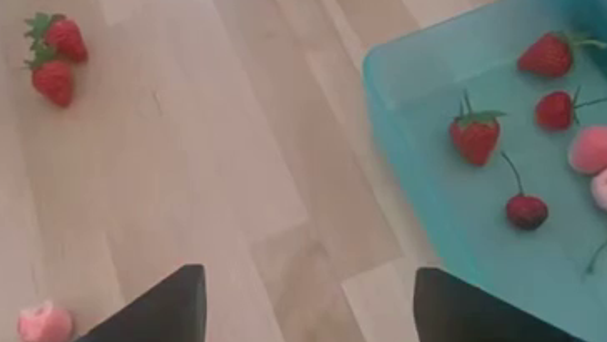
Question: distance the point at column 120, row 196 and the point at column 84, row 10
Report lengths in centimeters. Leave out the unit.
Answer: 19.4

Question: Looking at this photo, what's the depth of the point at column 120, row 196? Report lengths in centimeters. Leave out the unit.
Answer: 39.4

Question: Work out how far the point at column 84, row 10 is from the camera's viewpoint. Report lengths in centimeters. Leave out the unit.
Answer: 48.2

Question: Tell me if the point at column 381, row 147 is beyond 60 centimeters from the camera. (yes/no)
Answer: no

